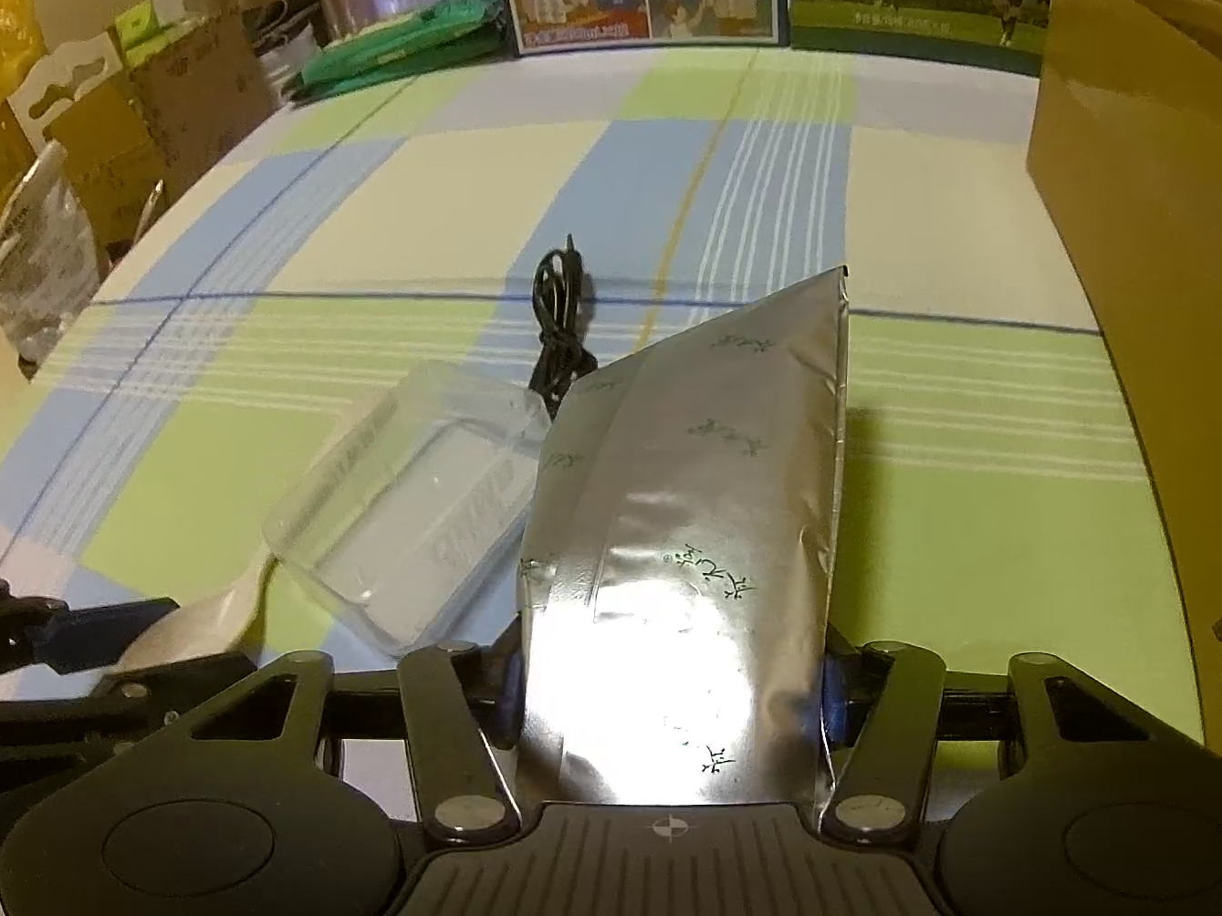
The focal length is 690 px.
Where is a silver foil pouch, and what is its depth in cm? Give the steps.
Location: (698, 515)
Edge pixels: (526, 527), (834, 542)
Apparent size = √((834 − 526)² + (542 − 527)²) = 308 px
True size ≈ 5.5 cm
Distance = focal length × true size / apparent size = 690 × 5.5 / 308 = 12.3 cm
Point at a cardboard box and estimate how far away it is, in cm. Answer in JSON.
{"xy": [1218, 331], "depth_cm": 14.9}
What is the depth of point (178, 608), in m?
0.177
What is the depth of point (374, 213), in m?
0.352
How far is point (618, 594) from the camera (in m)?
0.110
